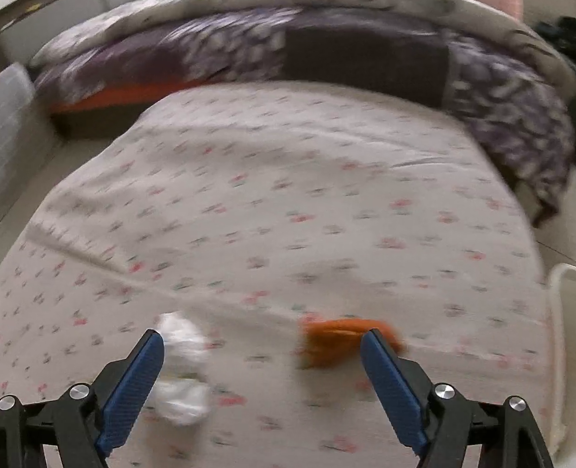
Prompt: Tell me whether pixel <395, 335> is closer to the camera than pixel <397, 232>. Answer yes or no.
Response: Yes.

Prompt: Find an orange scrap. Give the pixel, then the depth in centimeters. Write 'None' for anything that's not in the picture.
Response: <334, 343>, 16.2 centimetres

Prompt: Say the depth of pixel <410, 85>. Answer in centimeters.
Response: In camera coordinates, pixel <410, 85> has a depth of 36.7 centimetres.

